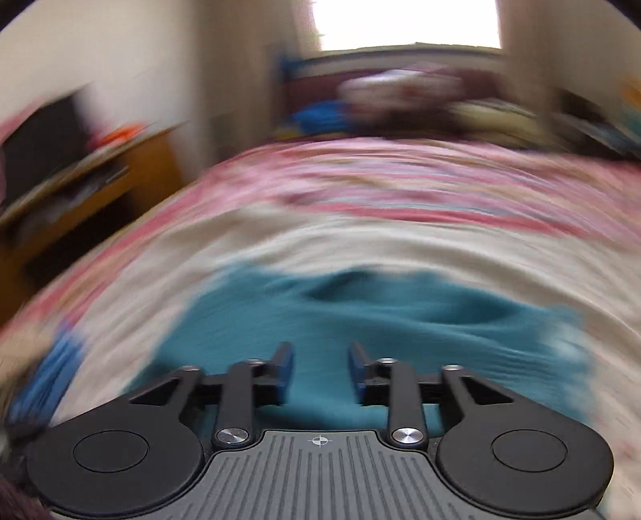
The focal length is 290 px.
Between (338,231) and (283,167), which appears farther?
(283,167)

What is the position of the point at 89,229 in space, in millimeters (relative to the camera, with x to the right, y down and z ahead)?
(-941, -191, 942)

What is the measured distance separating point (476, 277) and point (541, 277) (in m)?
0.089

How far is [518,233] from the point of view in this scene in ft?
1.303

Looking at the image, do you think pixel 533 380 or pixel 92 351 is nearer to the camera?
pixel 533 380

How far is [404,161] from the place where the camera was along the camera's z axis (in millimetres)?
735

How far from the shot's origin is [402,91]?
1.225 meters

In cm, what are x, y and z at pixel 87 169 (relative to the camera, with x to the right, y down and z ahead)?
(-90.5, -41.4, 84.0)

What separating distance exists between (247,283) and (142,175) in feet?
3.717

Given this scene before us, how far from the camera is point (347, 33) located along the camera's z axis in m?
1.704

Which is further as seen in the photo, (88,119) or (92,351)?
(88,119)

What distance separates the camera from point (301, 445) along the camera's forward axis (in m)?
0.055

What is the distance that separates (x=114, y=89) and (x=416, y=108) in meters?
1.712

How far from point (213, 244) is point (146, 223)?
0.359 metres

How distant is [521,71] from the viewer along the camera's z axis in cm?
116.0

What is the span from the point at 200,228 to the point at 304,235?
204 millimetres

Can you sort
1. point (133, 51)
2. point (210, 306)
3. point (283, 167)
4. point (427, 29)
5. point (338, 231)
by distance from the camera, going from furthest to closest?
point (427, 29) > point (133, 51) > point (283, 167) > point (338, 231) > point (210, 306)

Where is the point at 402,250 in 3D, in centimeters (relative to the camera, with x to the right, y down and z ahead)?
(11.1, -3.6, 40.0)

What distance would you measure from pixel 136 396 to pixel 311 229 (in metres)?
0.422

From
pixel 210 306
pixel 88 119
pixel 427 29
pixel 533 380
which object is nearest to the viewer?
pixel 533 380

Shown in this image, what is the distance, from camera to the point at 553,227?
39.3cm

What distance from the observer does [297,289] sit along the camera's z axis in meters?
0.335

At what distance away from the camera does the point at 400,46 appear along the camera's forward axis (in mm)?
1550
